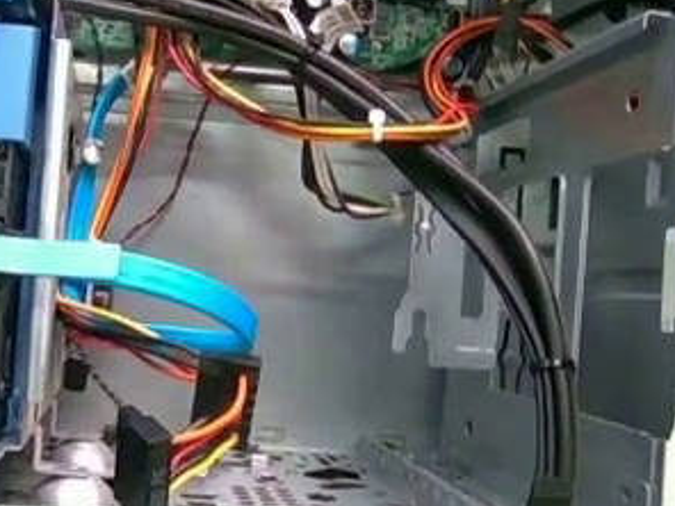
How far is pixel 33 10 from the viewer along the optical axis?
0.673 ft

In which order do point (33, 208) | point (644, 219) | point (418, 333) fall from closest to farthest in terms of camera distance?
1. point (33, 208)
2. point (644, 219)
3. point (418, 333)

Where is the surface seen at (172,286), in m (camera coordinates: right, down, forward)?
(-0.036, 0.007, 0.195)

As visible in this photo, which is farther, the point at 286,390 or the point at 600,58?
the point at 286,390

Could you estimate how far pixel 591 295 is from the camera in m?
0.266

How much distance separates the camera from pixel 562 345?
248 mm

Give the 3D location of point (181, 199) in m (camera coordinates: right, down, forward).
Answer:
(-0.063, -0.022, 0.361)

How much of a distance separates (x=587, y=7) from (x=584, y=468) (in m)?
0.213

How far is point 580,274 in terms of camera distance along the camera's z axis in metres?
0.271

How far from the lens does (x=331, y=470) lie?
0.325 m

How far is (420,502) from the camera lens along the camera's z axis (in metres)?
0.276

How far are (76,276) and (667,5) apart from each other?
303 mm

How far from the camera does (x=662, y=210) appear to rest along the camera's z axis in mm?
235

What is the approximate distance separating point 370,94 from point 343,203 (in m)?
0.047

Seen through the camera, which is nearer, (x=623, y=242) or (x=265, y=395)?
(x=623, y=242)

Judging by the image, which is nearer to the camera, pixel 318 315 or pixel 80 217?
pixel 80 217

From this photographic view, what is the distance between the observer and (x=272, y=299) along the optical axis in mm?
369

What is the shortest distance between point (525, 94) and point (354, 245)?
0.320 ft

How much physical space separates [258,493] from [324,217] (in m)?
0.133

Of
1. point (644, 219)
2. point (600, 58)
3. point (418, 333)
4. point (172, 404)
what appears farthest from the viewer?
point (172, 404)

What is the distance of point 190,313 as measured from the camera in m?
0.360

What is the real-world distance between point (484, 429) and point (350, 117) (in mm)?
122

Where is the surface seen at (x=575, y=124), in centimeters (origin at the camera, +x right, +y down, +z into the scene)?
(6.9, -3.8, 28.4)
